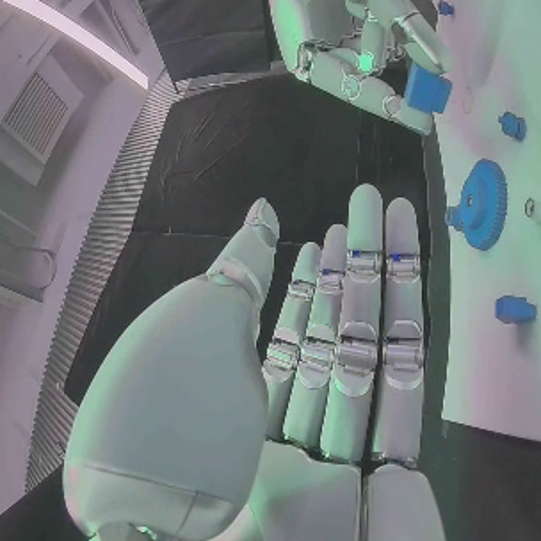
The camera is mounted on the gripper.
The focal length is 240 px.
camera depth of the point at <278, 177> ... 0.909 m
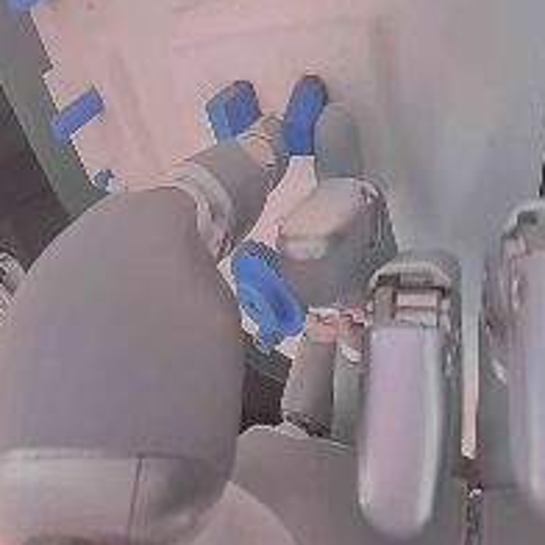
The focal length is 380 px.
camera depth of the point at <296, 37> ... 0.118 m
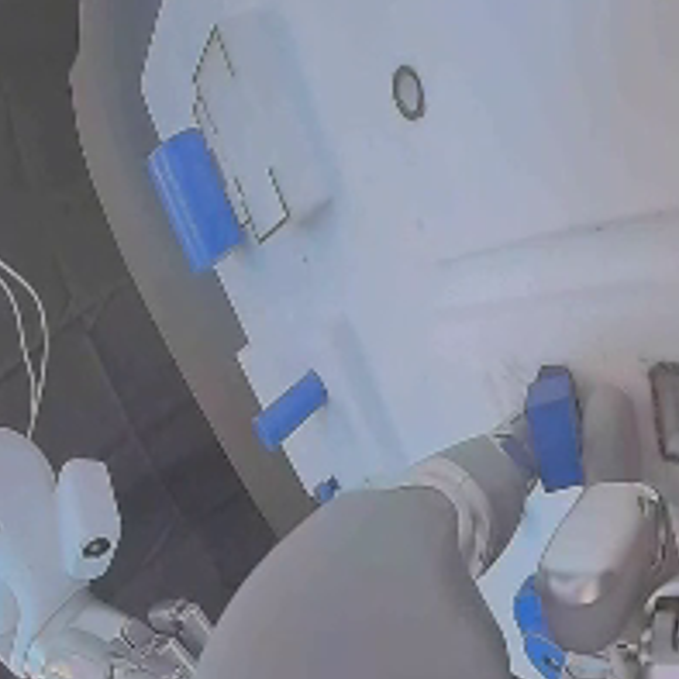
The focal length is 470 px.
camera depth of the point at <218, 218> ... 0.262 m
